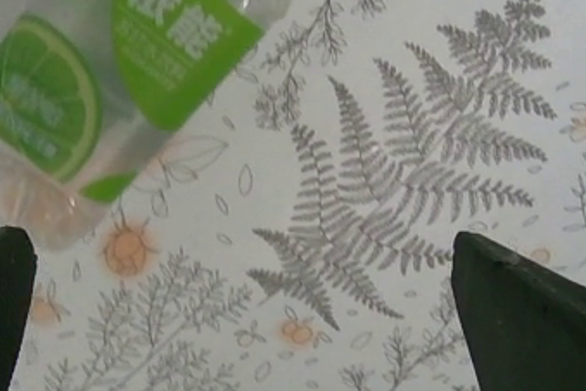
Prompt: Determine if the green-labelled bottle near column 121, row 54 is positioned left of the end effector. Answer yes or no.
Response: Yes.

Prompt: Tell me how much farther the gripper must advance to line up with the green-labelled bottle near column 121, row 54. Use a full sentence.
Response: In the pointing direction, the distance still to close between the jaws and the green-labelled bottle near column 121, row 54 is 6.0 centimeters.

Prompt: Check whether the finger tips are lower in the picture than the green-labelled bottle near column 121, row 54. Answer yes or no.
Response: Yes.

